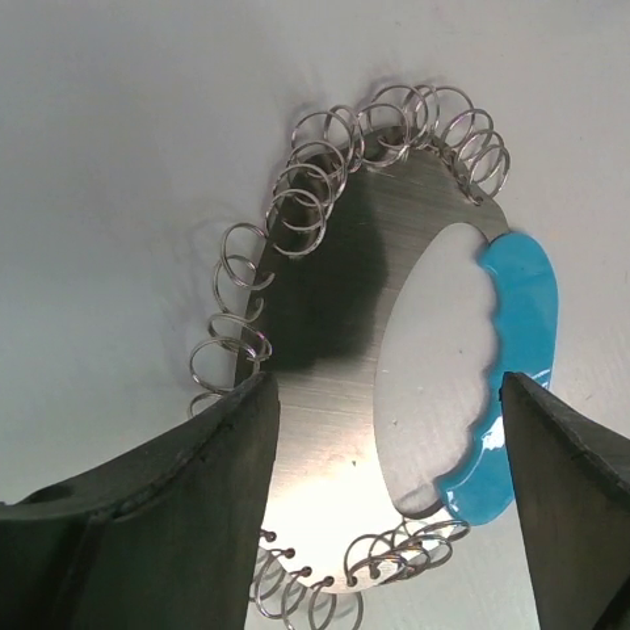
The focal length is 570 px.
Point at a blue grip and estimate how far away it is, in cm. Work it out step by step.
Location: (475, 486)
Edges: (476, 525), (529, 236)
Apparent size = √((529 − 476)² + (525 − 236)²) = 294 px
Physical size ≈ 11.6 cm
Distance from the camera = focal length × physical size ÷ apparent size = 570 × 11.6 ÷ 294 = 22.5 cm
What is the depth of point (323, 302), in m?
0.203
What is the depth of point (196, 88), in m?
0.186
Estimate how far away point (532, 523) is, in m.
0.118
